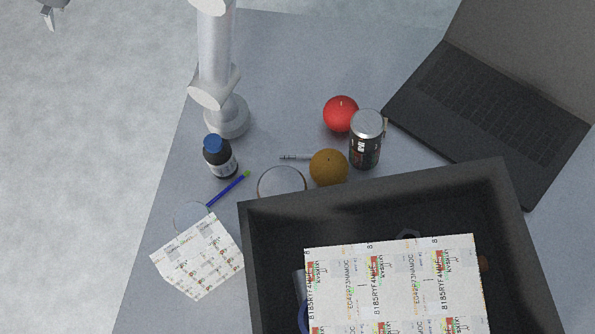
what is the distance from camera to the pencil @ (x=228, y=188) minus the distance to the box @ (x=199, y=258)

20.5 cm

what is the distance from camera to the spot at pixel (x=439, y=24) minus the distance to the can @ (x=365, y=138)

97.2 cm

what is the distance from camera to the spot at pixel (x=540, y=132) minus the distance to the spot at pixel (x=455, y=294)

20.8 cm

